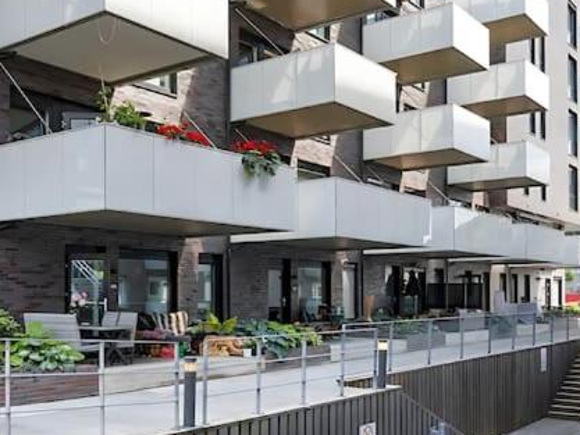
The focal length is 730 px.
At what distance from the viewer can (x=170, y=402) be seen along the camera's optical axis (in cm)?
918

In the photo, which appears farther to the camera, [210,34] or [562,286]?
[562,286]

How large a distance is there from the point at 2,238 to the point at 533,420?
16.1 meters

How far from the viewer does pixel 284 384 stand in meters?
11.0

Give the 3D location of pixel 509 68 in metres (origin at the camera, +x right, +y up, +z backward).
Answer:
(8.32, 5.51, -28.46)

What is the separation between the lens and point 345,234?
17766 millimetres

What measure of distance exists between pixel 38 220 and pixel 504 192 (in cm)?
2521

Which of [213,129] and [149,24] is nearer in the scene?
[149,24]

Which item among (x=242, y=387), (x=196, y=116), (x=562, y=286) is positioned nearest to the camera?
(x=242, y=387)

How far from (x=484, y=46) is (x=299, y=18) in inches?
297

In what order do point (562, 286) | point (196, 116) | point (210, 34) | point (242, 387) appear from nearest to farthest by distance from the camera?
point (242, 387)
point (210, 34)
point (196, 116)
point (562, 286)

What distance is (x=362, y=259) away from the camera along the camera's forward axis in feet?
79.3

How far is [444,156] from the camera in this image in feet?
80.1

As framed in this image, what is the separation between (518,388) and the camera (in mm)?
20309

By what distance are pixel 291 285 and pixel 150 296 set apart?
18.2ft

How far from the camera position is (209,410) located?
9.56 metres

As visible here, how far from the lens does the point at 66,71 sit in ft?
47.8

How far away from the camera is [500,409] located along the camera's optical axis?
19093mm

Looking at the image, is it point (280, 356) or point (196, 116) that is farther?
point (196, 116)

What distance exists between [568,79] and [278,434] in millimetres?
34459

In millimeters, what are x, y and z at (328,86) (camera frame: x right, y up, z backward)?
(936, 3057, -17955)

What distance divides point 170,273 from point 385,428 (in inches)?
262

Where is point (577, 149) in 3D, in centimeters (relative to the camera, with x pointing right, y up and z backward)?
(1584, 360, -4084)
